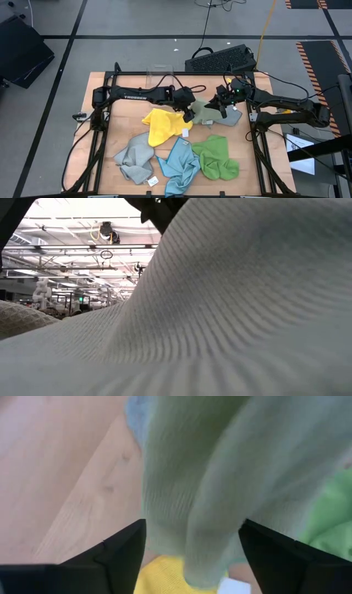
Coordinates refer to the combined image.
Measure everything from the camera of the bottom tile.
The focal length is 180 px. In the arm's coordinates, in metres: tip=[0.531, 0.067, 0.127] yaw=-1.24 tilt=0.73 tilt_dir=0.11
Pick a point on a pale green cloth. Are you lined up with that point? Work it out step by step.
Pale green cloth: at (220, 478)
Spot straight below the gripper: (193, 527)
Offset right in the picture: about 0.006 m
Offset up in the picture: about 0.018 m
Picture right, in the arm's axes = (cos(yaw), sin(yaw)) = (cos(-1.24), sin(-1.24)) = (0.325, -0.946)
Picture up, in the arm's axes = (-sin(yaw), cos(yaw)) = (0.946, 0.325)
Move = offset right * picture right + offset up * picture up = 0.006 * (0.325, -0.946) + 0.018 * (0.946, 0.325) = (0.019, 0.000) m
Goal = tip + move = (0.531, 0.067) + (0.019, 0.000) = (0.550, 0.067) m
Distance to move = sqrt(0.019^2 + 0.000^2) = 0.019 m
Lined up (within 0.02 m)? 0.019 < 0.02, so yes
